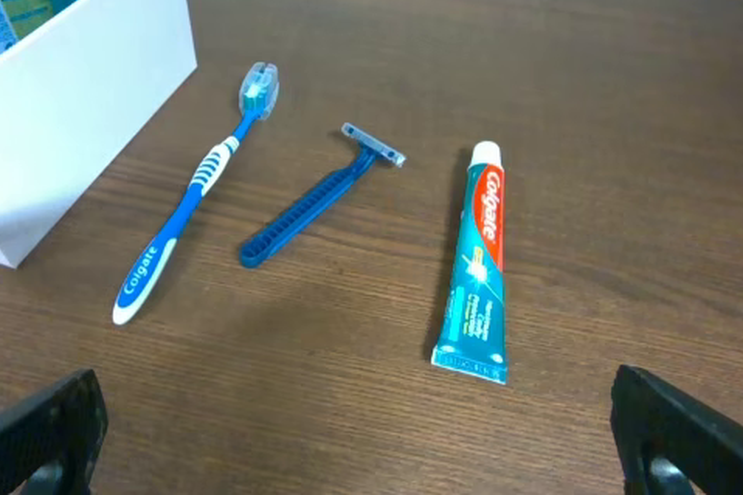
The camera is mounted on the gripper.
end effector tip to the blue razor near (266,244) distance - 17.8 cm
fingertip distance (the blue toothbrush near (259,89)) - 26.5 cm
the toothpaste tube near (469,353) depth along approach from the jaw tips - 11.1 cm
fingertip-to-toothpaste tube near (469,353) lateral offset - right: 5.6 cm
